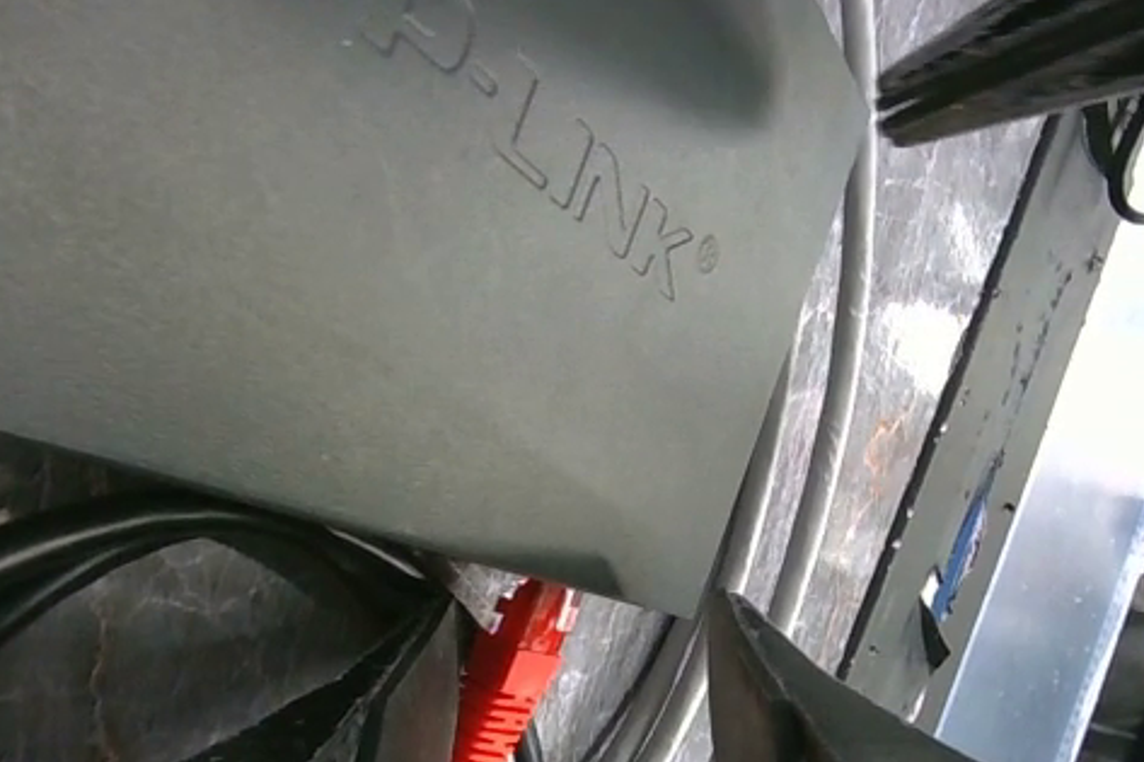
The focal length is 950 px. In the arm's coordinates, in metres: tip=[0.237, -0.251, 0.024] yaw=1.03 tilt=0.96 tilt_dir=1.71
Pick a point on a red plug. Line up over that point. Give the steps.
Red plug: at (513, 664)
Where the gripper would land: (558, 610)
Gap right in the picture: about -0.012 m
Gap up in the picture: about -0.005 m
Picture right, in the arm's axes = (cos(yaw), sin(yaw)) = (cos(1.03), sin(1.03)) = (0.515, 0.857)
Picture up, in the arm's axes = (-sin(yaw), cos(yaw)) = (-0.857, 0.515)
Move = gap right * picture right + gap up * picture up = -0.012 * (0.515, 0.857) + (-0.005) * (-0.857, 0.515) = (-0.002, -0.013) m
Target = tip + move = (0.237, -0.251) + (-0.002, -0.013) = (0.235, -0.264) m
Distance to move = sqrt((-0.002)^2 + (-0.013)^2) = 0.013 m
Lined up before moving (within 0.02 m)? 0.013 < 0.02, so yes
